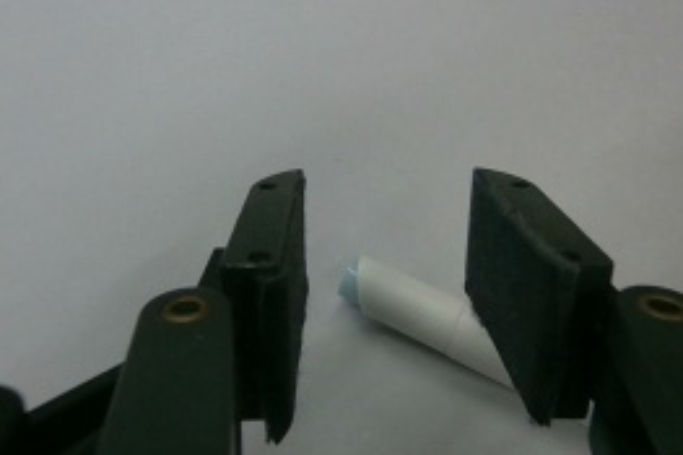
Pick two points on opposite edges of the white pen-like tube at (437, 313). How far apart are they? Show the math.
Actual size ≈ 1.3 cm
Edges: (423, 343), (448, 294)
Size in pixels = √((448 − 423)² + (343 − 294)²) = 55 px
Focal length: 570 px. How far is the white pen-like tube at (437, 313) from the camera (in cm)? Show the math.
Depth = focal length × actual size / size in pixels = 570 × 1.3 / 55 = 13.5 cm
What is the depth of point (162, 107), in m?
0.181
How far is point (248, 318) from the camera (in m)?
0.073
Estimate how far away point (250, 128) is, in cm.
17.5
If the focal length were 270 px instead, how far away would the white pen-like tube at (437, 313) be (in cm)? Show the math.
Depth = focal length × actual size / size in pixels = 270 × 1.3 / 55 = 6.4 cm
